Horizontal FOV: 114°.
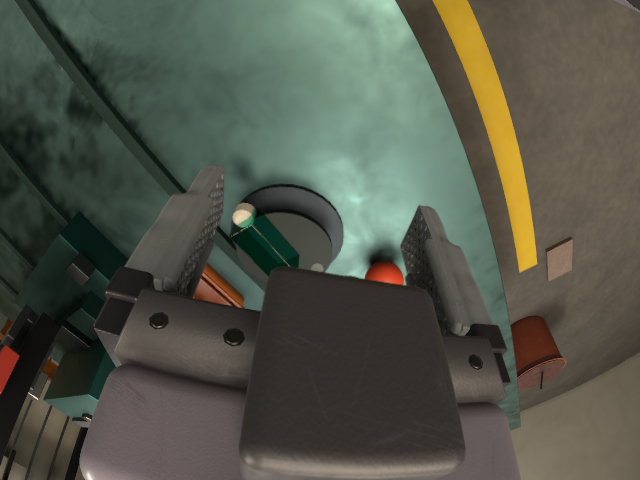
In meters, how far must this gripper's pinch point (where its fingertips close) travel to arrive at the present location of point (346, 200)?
0.238

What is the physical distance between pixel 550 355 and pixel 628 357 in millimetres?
2859

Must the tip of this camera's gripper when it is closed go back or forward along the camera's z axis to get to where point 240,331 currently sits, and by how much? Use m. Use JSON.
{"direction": "back", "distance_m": 0.089}

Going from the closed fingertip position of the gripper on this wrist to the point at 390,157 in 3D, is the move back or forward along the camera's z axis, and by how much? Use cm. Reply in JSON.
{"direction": "forward", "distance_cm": 19.5}

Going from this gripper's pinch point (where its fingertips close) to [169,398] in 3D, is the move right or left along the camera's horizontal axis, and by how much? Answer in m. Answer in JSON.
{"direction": "left", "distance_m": 0.028}

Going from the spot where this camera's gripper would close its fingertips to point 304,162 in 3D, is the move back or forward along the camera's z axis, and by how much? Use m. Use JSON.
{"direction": "forward", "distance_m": 0.202}

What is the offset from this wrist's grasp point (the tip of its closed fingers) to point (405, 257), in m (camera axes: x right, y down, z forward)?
(0.044, 0.025, 0.001)

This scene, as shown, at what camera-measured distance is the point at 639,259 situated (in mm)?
1514

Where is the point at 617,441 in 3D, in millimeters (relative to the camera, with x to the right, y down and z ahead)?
(3533, 2393, 2077)

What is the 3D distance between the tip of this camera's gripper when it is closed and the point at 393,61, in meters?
0.220

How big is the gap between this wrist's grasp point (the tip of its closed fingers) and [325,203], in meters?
0.229

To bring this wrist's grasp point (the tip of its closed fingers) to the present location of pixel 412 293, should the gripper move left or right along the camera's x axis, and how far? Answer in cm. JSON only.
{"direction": "right", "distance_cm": 1.8}

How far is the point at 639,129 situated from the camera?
96.9cm

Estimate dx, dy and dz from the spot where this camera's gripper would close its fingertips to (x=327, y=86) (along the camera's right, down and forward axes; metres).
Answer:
(0.008, -0.141, 0.146)

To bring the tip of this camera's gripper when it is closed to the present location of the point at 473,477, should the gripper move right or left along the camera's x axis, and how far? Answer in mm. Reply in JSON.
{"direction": "right", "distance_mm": 32}

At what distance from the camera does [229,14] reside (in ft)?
0.832

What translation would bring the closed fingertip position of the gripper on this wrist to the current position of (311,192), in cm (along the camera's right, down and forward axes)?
(-1.0, -4.0, 21.9)

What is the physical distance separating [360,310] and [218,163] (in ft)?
1.146

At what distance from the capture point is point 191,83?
29.8 cm

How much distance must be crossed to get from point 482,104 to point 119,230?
47.35 inches
